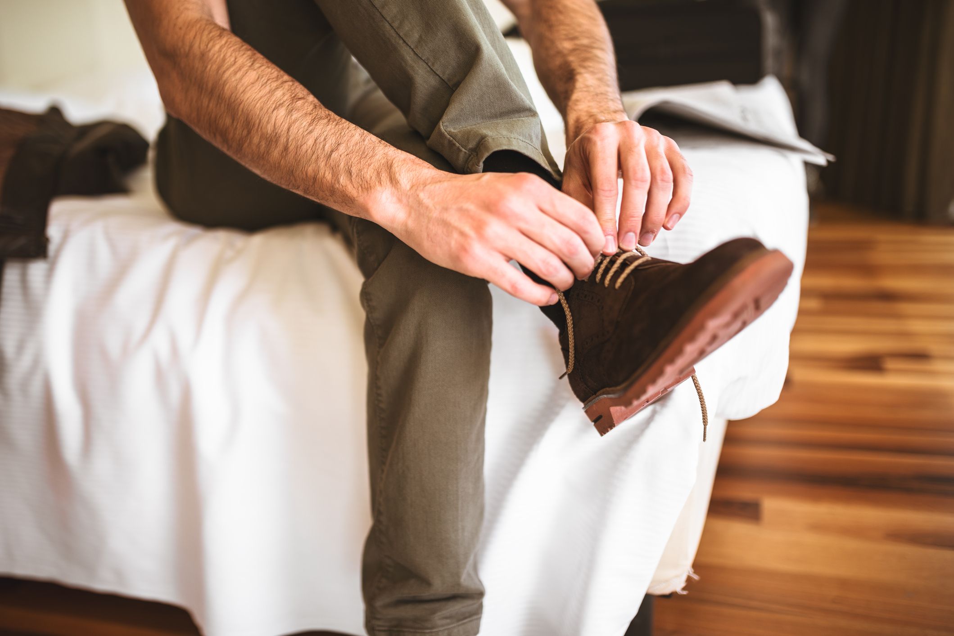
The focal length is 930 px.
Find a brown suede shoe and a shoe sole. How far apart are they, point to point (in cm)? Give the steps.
Brown suede shoe: pixel (658, 322), depth ≈ 74.4 cm
Shoe sole: pixel (698, 336), depth ≈ 70.4 cm
Difference in the image plane ≈ 2.4 cm
Depth difference = 74.4 - 70.4 = 4.0 cm
Straight-line distance = √(difference in the image plane² + depth difference²) = √(2.4² + 4.0²) = 4.7 cm
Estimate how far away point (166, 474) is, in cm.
108.2
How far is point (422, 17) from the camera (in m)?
0.87
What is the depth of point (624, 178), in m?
0.85
